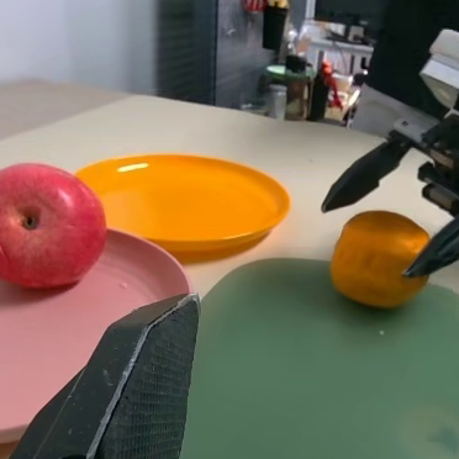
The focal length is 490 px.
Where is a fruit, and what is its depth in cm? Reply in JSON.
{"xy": [36, 223], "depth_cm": 28.4}
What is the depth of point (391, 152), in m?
0.370
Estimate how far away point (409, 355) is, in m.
0.299
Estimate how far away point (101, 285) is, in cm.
32.0
